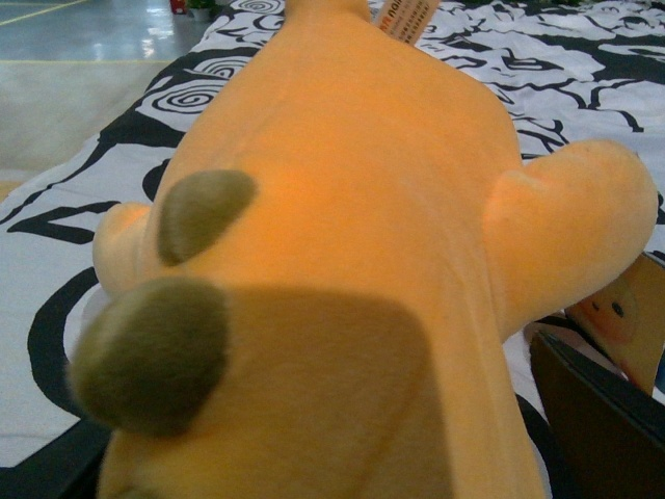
Question: Guess how far the limb at (582, 218) is from the lens.
Answer: Roughly 109 mm.

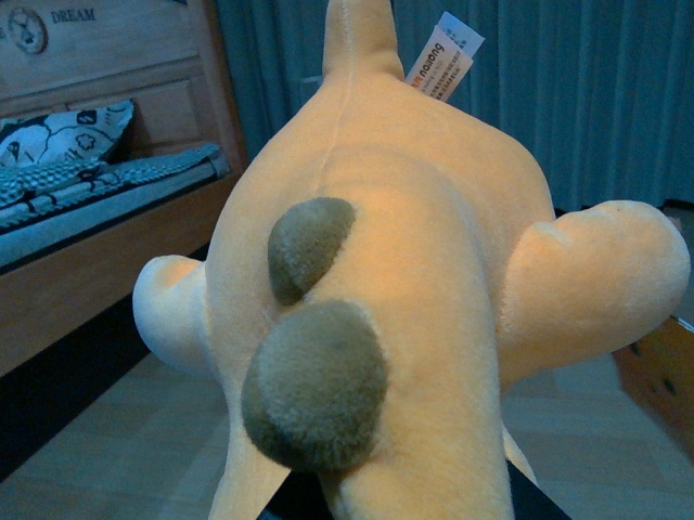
Question: Guess how far the point at (466, 332) is from the lens.
Answer: Roughly 67 mm.

